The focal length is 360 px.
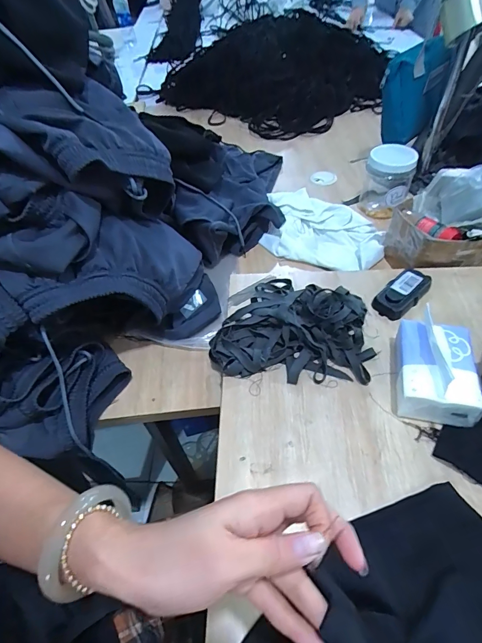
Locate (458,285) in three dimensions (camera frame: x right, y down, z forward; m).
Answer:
(0.360, -0.059, 0.597)

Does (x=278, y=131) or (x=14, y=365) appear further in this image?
(x=278, y=131)

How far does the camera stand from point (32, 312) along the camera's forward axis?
1.433 feet

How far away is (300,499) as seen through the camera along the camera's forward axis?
22.6cm

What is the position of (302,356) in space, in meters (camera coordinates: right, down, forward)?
(0.086, 0.049, 0.508)

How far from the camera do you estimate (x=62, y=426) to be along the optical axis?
0.49 meters

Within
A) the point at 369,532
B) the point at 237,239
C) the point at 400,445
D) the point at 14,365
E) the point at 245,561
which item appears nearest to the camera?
the point at 245,561

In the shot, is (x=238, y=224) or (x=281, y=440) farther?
(x=238, y=224)

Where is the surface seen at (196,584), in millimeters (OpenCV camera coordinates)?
(-24, 139, 191)

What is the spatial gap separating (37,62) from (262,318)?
1.377ft

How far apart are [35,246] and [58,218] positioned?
0.05 metres

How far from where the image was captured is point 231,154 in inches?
33.78

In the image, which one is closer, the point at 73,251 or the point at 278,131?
the point at 73,251

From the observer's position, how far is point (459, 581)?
1.109 feet

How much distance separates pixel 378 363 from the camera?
20.04 inches

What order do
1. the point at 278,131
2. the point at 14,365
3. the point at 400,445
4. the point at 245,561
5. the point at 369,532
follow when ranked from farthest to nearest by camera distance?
1. the point at 278,131
2. the point at 14,365
3. the point at 400,445
4. the point at 369,532
5. the point at 245,561

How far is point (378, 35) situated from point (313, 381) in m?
1.95

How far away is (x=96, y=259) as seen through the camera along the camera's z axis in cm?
46.7

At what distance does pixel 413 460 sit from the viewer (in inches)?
16.74

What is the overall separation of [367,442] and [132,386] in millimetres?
347

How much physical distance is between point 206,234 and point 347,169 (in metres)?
0.52

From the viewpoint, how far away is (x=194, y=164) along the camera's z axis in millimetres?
686

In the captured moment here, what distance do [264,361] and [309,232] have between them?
359 mm
